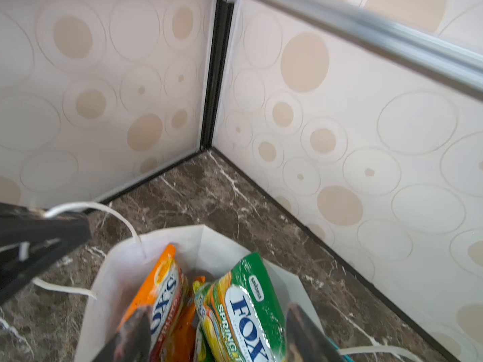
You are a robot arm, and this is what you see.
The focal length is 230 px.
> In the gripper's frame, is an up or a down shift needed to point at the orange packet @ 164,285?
Down.
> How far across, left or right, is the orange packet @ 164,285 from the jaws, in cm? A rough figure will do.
Left: 5 cm.
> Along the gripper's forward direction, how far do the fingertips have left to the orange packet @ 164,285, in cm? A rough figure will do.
~11 cm.
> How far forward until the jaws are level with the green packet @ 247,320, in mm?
~82 mm.
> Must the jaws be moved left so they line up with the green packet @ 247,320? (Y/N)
N.
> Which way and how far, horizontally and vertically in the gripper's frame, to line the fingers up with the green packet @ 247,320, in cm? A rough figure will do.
Right: 3 cm, down: 12 cm.
